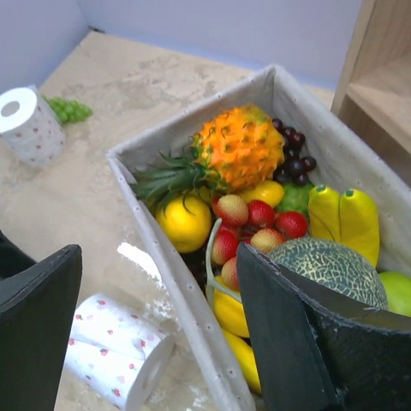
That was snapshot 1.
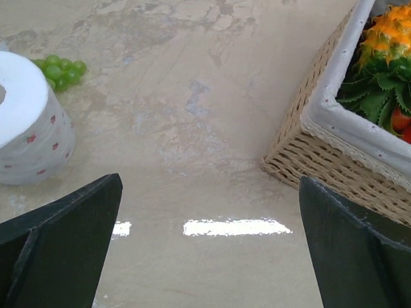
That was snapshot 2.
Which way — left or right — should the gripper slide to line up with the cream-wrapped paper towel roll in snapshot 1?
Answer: left
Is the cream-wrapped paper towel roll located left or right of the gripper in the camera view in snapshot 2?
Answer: left
